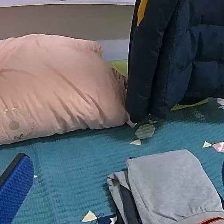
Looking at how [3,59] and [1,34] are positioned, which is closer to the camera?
[3,59]

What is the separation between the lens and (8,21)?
1.068 meters

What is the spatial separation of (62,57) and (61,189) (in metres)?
0.458

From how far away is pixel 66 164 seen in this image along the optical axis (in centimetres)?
71.6

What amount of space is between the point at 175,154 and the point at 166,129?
273 mm

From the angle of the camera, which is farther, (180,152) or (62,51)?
(62,51)

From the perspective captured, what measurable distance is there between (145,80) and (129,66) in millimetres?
89

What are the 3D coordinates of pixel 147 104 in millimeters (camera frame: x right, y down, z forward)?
(110, -23, 746)

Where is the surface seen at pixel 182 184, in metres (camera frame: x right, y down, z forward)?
(0.169, 0.180, 0.556)

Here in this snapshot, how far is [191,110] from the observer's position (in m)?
1.048

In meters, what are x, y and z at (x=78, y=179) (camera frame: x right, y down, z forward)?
(-0.096, 0.194, 0.673)

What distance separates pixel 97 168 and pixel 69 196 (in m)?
0.137

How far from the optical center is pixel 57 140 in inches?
31.76

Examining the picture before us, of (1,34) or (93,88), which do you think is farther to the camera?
(1,34)

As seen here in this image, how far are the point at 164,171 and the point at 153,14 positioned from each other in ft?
1.319

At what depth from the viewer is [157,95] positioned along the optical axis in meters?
0.717

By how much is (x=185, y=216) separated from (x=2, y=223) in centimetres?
48.2

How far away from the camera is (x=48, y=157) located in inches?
28.94

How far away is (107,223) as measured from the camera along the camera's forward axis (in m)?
0.548

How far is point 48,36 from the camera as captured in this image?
96.8 cm

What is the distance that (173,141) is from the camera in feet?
2.801
